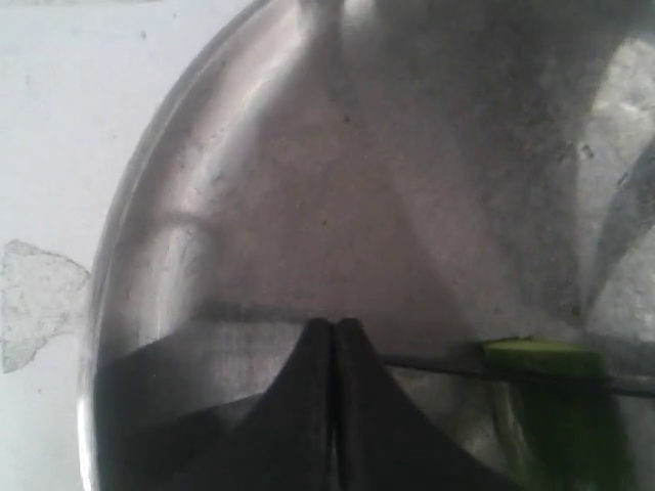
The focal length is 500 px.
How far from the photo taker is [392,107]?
0.152 meters

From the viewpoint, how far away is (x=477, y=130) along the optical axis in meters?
0.156

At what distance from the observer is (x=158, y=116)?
138mm

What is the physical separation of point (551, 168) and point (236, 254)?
0.328ft

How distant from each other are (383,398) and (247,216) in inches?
2.71

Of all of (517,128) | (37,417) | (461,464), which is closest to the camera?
(461,464)

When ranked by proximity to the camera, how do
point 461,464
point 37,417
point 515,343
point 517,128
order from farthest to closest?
point 517,128 → point 515,343 → point 37,417 → point 461,464

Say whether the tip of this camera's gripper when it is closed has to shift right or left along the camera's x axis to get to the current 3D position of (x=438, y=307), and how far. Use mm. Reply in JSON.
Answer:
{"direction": "right", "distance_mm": 29}

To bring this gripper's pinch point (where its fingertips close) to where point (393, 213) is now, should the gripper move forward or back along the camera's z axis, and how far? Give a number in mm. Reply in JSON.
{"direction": "forward", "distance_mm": 25}

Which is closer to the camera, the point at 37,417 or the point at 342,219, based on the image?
the point at 37,417

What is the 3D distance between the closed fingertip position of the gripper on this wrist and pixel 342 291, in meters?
0.021

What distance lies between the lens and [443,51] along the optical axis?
158 millimetres

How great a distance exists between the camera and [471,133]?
0.156 meters

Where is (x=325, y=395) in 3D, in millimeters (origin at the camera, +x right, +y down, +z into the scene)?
(0, 29, 85)

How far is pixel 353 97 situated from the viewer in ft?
0.493

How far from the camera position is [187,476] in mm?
62

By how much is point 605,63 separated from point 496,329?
0.098m

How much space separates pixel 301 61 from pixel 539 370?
0.108 meters

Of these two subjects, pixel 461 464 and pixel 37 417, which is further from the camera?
pixel 37 417

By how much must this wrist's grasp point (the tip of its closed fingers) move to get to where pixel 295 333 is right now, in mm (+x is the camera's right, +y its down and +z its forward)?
(-10, -3, 11)

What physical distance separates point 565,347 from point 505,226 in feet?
0.121

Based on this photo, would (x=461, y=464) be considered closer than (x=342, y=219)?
Yes

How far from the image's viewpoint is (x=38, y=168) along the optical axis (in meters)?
0.129

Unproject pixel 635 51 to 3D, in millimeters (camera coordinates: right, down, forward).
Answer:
(103, -57, 170)

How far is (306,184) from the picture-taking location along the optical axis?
14.1 cm

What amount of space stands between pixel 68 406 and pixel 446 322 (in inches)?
3.79

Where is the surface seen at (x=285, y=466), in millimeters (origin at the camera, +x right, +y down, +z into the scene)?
(-5, 30, 63)
